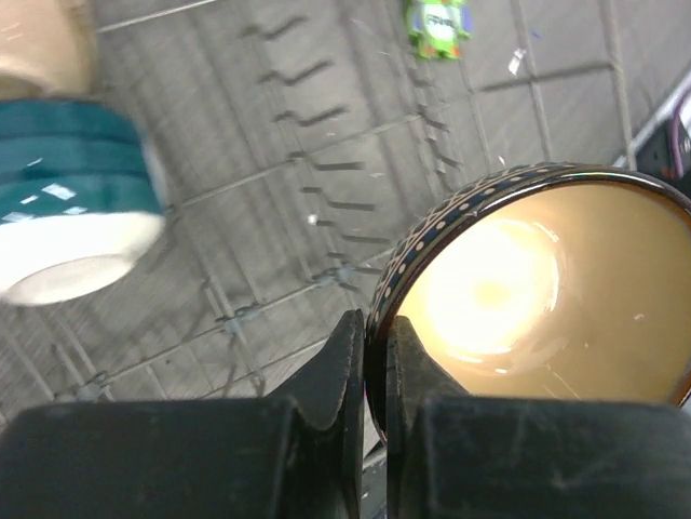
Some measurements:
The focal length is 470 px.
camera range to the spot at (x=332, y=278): 39.4 centimetres
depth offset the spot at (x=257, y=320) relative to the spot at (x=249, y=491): 35.1 centimetres
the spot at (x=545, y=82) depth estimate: 42.0 centimetres
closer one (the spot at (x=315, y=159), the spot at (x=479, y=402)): the spot at (x=479, y=402)
